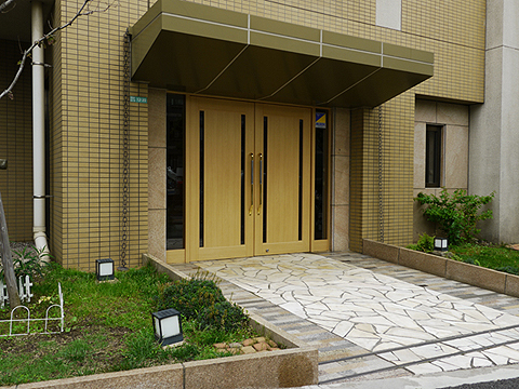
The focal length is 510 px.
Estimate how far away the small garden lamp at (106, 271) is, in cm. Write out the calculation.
Endpoints: (105, 258), (105, 280)
Real size ≈ 22.0 cm
Size in pixels = 280 − 258 = 22 px
Depth = focal length × real size ÷ size in pixels = 510 × 22.0 ÷ 22 = 510.0 cm
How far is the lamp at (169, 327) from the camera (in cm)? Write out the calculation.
Endpoints: (164, 309), (170, 344)
Real size ≈ 23.8 cm
Size in pixels = √((170 − 164)² + (344 − 309)²) = 36 px
Depth = focal length × real size ÷ size in pixels = 510 × 23.8 ÷ 36 = 337.2 cm
